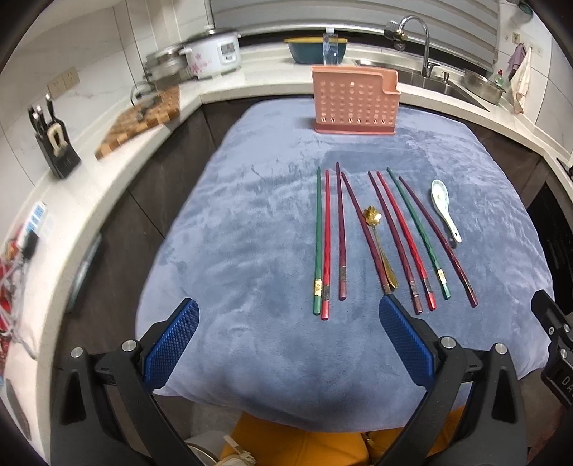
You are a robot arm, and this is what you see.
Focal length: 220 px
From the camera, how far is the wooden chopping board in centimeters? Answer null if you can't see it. 46.5
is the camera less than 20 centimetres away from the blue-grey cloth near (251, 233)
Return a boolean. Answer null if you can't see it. false
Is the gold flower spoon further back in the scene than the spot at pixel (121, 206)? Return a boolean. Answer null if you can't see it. false
